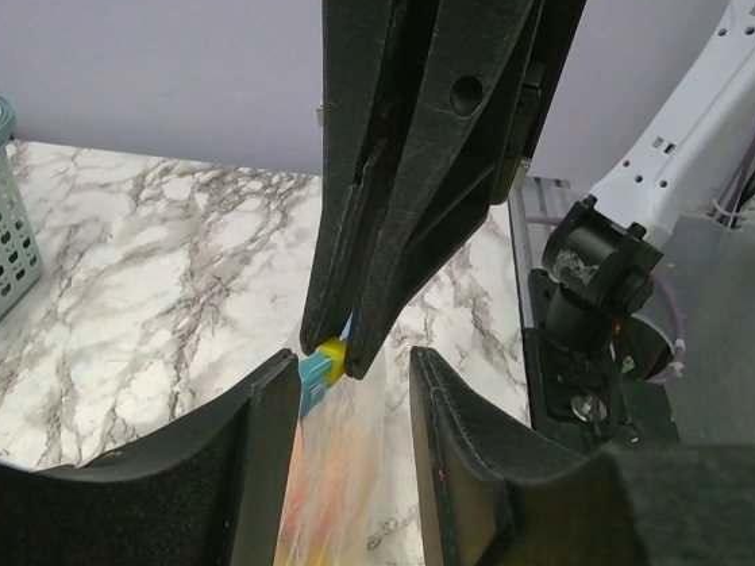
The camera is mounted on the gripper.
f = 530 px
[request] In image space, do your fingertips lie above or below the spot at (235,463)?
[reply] Above.
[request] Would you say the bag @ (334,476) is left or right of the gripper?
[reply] Left.
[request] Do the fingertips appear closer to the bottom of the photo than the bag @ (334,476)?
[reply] No.
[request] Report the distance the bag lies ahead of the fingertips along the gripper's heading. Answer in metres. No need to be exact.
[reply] 0.07 meters.
